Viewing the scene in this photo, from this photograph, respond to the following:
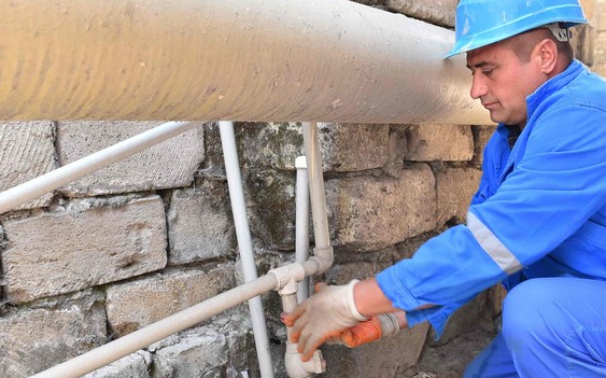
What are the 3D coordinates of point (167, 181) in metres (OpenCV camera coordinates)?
(-0.43, -0.02, 2.19)

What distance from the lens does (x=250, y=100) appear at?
4.05 ft

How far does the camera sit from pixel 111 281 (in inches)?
81.2

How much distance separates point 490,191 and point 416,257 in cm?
59

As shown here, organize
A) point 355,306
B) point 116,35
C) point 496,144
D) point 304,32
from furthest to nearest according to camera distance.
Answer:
1. point 496,144
2. point 355,306
3. point 304,32
4. point 116,35

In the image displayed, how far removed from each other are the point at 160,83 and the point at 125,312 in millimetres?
1222

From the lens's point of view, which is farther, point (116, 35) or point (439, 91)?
point (439, 91)

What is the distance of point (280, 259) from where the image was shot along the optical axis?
2.26 meters

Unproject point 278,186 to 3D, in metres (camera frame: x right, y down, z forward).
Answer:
(-0.08, -0.01, 2.26)

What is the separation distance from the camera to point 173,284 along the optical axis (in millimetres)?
2202

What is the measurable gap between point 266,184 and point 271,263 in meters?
0.27

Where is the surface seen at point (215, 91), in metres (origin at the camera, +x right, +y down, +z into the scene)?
(-0.15, -0.17, 1.15)

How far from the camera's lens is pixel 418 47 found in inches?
63.7

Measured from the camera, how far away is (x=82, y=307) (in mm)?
1995

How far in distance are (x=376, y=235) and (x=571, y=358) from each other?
0.76 metres

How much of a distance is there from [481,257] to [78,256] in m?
1.15

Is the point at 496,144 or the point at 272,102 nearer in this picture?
the point at 272,102

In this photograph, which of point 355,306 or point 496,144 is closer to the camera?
point 355,306

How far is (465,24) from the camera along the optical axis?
1.72 m

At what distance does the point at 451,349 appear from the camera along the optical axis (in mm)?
2607

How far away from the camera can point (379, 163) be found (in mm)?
2240

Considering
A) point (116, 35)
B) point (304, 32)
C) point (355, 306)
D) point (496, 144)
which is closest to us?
point (116, 35)

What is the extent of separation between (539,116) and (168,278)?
1.25 metres
